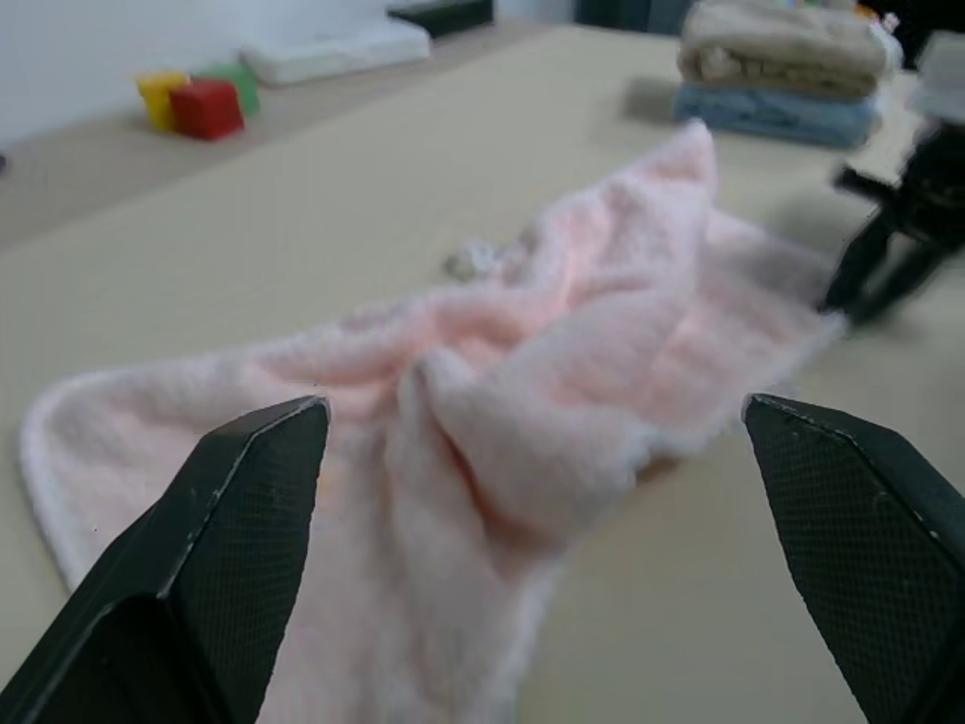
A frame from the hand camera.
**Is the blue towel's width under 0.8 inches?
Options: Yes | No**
No

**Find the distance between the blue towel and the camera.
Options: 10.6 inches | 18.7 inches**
18.7 inches

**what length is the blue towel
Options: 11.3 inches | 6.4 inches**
6.4 inches

